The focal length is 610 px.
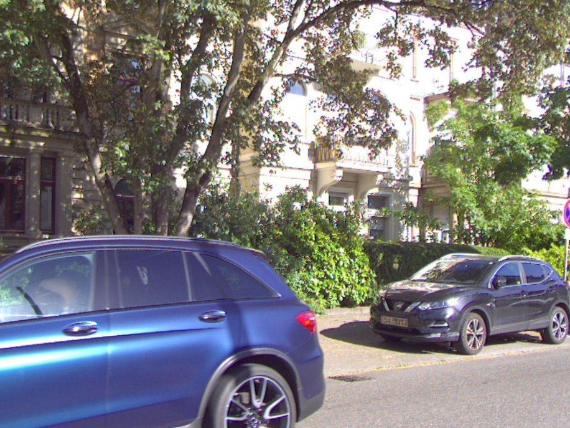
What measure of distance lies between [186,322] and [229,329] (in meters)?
0.33

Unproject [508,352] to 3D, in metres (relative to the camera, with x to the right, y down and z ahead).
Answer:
(3.56, 2.17, 10.65)

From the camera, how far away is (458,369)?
8.89m

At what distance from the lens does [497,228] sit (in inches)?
918

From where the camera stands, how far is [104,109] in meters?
16.0

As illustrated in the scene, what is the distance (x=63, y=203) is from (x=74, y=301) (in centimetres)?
1322

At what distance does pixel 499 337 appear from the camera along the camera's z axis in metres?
12.4

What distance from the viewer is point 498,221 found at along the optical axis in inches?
877

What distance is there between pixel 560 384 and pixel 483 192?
16192 mm

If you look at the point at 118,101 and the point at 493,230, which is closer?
the point at 118,101

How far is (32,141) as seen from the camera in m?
16.9

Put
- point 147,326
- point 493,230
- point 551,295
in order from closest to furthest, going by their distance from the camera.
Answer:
point 147,326 → point 551,295 → point 493,230

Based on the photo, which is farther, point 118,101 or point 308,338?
point 118,101

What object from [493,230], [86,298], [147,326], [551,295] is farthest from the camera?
[493,230]

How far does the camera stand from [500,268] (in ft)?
40.0

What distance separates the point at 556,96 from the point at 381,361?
9016 millimetres

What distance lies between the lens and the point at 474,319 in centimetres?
1095

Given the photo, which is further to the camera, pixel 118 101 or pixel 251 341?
pixel 118 101

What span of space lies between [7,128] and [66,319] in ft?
48.2

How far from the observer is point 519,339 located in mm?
12276

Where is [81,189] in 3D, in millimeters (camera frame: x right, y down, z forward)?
(-6531, -789, 18906)

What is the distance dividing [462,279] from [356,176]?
46.0ft

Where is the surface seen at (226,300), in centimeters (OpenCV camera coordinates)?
(-42, 59, 434)
